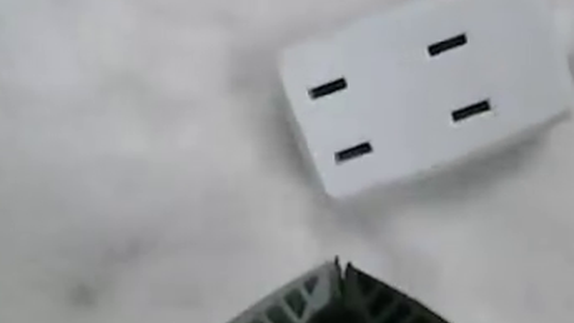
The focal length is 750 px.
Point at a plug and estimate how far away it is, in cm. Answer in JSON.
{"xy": [433, 82], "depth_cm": 14.7}
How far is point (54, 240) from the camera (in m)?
0.162
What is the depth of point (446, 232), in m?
0.160
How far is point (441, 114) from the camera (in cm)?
14.8
